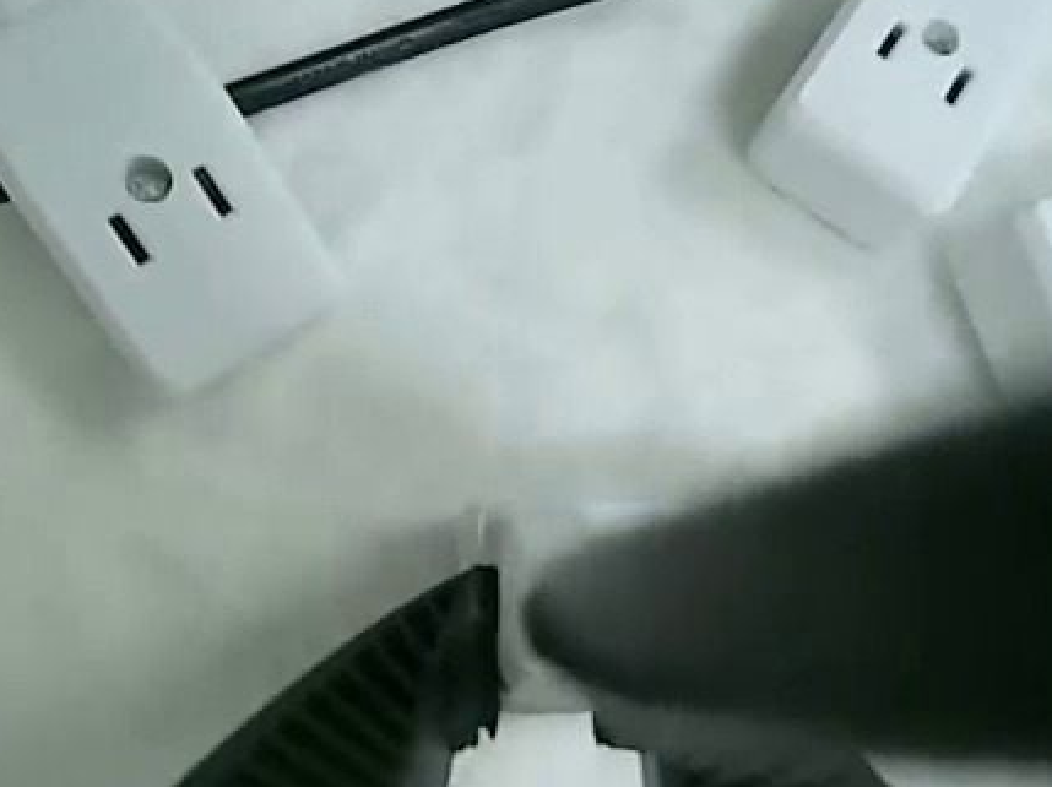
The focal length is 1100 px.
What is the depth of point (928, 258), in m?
0.179
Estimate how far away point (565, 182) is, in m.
0.172
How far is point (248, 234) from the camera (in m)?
0.147
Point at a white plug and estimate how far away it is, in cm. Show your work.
Pixel: (879, 133)
Opposite edges: (844, 8), (1006, 119)
Size in pixels = sqrt((1006 - 844)^2 + (119 - 8)^2) = 196 px
Real size ≈ 2.9 cm
Distance = focal length * real size / size in pixels = 1100 * 2.9 / 196 = 16.3 cm
